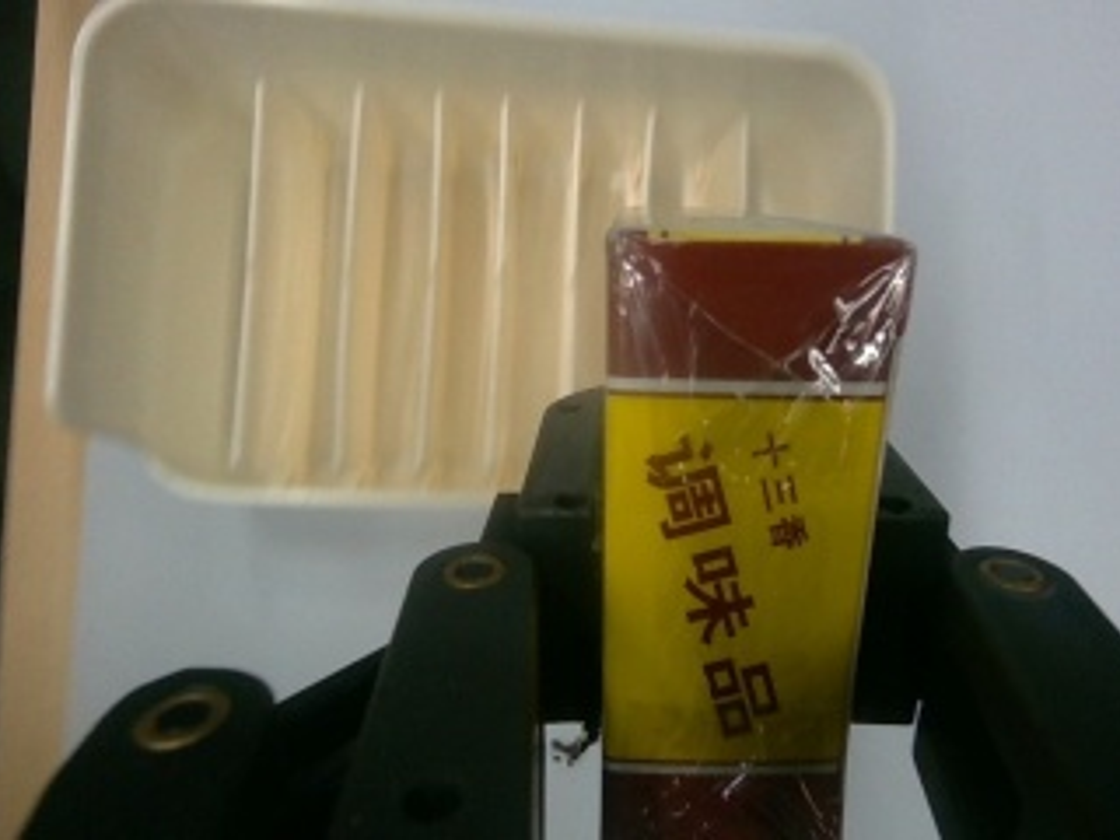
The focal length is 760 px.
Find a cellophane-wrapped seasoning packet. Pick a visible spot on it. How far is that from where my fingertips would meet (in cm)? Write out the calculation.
Where the fingertips would meet: at (681, 463), depth: about 11.2 cm
Cellophane-wrapped seasoning packet: at (761, 306), depth: about 6.5 cm
Forward = object depth - fingertip depth = 6.5 - 11.2 = -4.7 cm
Right of the fingertips: about 0.3 cm
Down from the fingertips: about -1.6 cm
Total distance = sqrt(forward^2 + right^2 + down^2) = sqrt((-4.7)^2 + 0.3^2 + (-1.6)^2) = 5.0 cm
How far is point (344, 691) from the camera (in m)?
0.068
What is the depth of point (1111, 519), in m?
0.330
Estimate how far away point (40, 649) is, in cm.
28.8
